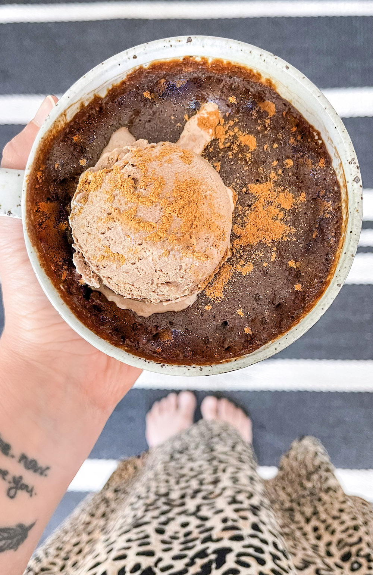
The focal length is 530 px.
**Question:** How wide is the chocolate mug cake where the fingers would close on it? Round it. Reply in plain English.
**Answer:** Around 10 cm, I'd say.

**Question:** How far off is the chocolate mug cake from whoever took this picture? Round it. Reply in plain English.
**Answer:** Approximately 18 cm.

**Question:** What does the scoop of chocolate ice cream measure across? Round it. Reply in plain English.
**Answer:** Best guess: 5 cm.

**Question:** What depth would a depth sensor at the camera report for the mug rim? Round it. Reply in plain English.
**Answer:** Roughly 17 cm.

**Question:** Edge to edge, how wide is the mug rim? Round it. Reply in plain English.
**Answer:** 11 cm

